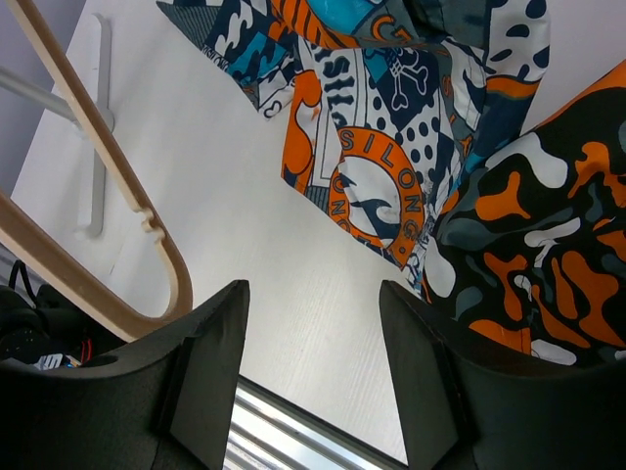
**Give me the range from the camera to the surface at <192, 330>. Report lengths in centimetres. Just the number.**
9.5

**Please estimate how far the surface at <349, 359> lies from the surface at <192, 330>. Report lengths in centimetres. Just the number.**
34.1

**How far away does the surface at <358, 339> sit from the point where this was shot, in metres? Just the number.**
0.411

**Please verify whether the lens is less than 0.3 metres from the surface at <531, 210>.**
yes

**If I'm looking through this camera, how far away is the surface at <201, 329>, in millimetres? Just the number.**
96

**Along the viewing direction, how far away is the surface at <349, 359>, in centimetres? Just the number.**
41.1

